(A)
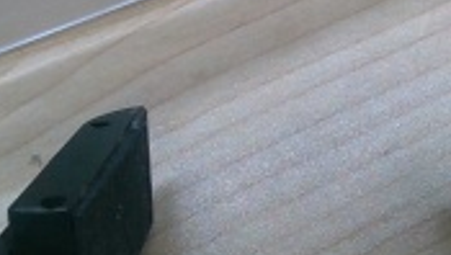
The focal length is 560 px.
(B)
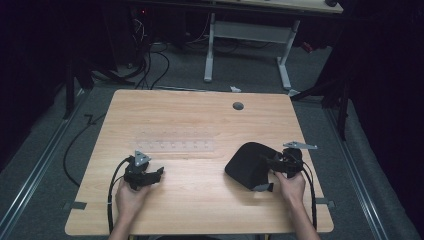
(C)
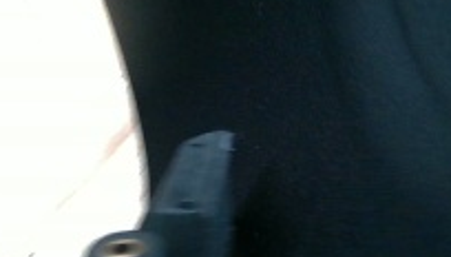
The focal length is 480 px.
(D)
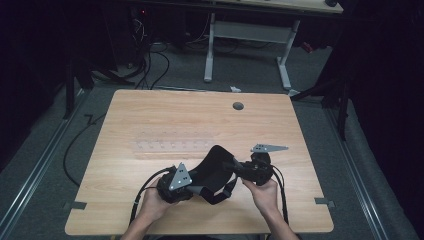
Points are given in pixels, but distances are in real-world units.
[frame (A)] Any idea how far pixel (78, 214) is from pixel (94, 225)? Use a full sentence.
Measured in 3D, the distance from pixel (78, 214) to pixel (94, 225) is 6mm.
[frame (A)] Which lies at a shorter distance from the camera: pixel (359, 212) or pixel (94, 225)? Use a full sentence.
Measured from the camera, the closer of pixel (359, 212) and pixel (94, 225) is pixel (94, 225).
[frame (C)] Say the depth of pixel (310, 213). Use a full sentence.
Measured from the camera, pixel (310, 213) is 114mm away.
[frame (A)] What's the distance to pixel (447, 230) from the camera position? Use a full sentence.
From where the picture was taken, pixel (447, 230) is about 146mm away.
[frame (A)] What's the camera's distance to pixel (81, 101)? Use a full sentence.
The camera sees pixel (81, 101) at a depth of 169mm.
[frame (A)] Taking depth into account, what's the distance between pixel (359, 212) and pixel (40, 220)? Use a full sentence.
In the real scene, pixel (359, 212) and pixel (40, 220) are separated by 95mm, point to point.
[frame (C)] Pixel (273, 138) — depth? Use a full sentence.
Relative to the camera, pixel (273, 138) sits at a depth of 142mm.
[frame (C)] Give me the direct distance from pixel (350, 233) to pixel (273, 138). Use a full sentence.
Taking depth into account, pixel (350, 233) and pixel (273, 138) are 44mm apart.
